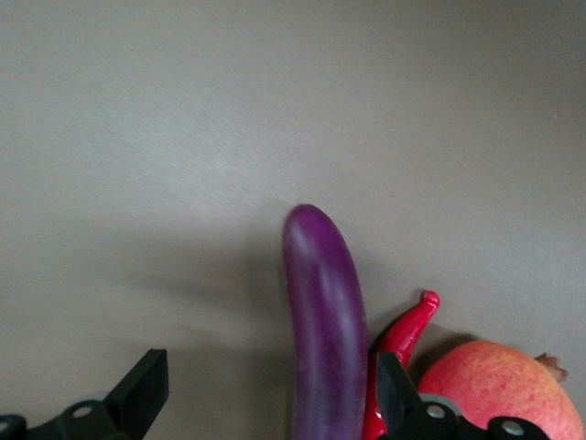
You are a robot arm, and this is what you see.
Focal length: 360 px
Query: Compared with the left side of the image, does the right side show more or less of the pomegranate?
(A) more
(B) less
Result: A
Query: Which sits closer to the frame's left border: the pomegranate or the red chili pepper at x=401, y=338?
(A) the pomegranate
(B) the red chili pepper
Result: B
